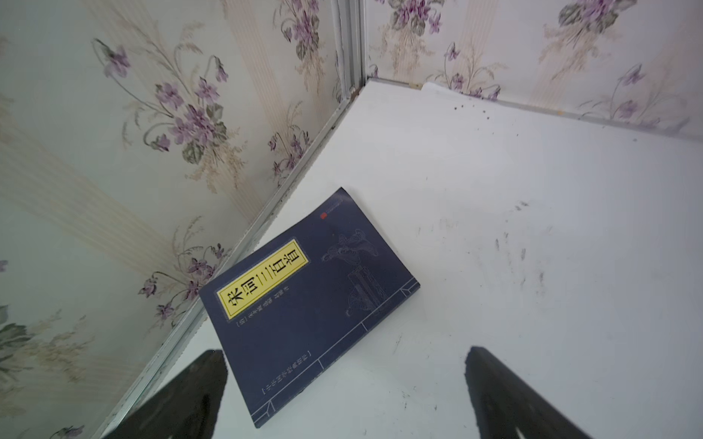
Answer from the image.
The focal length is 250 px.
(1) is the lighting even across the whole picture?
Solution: no, the corners look noticeably darker than the middle.
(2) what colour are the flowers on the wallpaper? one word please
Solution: purple
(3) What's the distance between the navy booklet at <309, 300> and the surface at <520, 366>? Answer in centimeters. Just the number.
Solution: 19.2
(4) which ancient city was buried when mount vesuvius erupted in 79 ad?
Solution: pompeii was buried by that eruption, along with nearby towns like herculaneum.
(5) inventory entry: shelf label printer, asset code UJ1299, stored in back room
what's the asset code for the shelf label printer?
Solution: the asset code is UJ1299.
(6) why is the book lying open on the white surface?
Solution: it isn't open, the book is lying closed.
